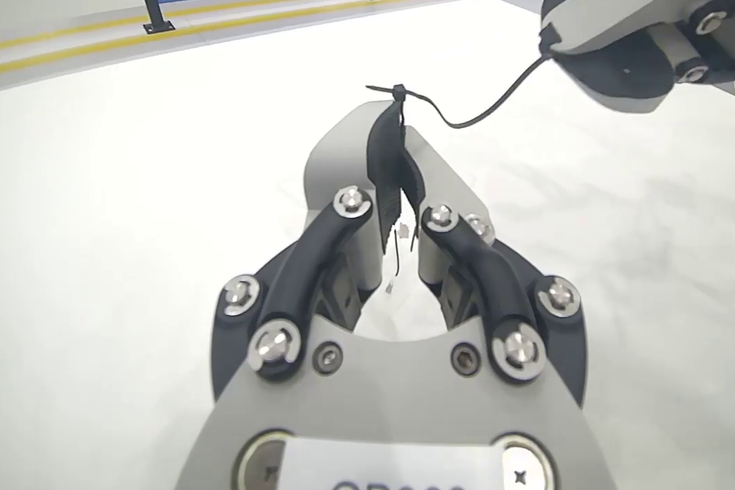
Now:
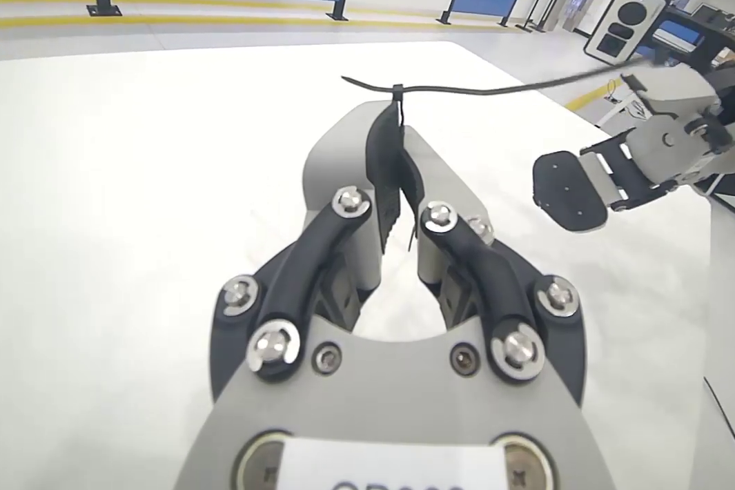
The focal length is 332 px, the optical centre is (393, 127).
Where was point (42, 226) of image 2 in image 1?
[93, 218]
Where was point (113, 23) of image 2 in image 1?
[168, 38]
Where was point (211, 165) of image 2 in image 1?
[244, 147]
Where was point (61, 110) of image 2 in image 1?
[108, 113]
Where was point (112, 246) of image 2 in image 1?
[155, 230]
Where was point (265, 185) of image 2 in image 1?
[297, 161]
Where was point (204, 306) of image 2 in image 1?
hidden
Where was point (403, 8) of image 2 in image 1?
out of view
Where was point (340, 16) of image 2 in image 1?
out of view
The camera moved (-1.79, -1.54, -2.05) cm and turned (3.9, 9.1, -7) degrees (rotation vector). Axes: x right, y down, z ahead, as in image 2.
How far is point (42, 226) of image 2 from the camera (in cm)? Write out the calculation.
In image 1: (93, 218)
Lens distortion: too large to triangulate
Estimated depth: about 19.2 cm
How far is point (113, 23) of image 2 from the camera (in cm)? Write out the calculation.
In image 1: (168, 38)
Lens distortion: too large to triangulate
Estimated depth: about 163.9 cm
